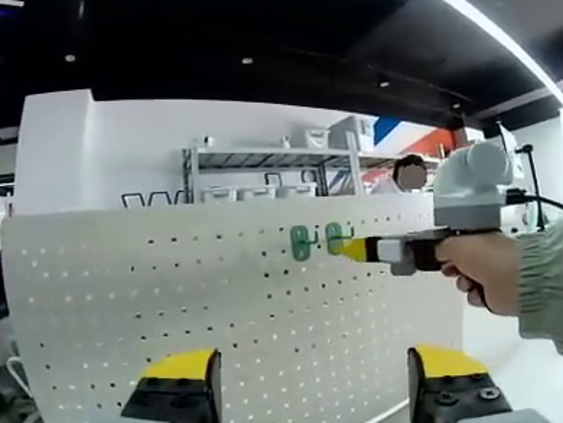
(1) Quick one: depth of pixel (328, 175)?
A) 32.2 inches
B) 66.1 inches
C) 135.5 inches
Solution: C)
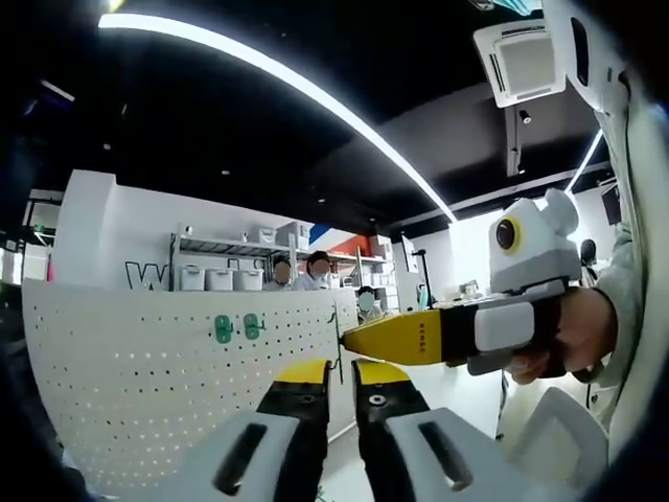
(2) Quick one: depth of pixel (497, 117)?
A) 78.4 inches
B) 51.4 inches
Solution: A)
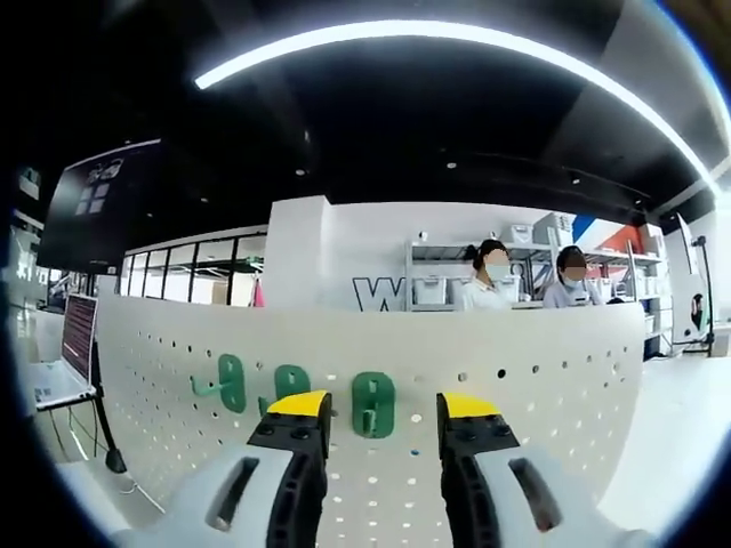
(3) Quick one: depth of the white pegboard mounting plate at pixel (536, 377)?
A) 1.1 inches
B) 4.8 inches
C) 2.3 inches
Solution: B)
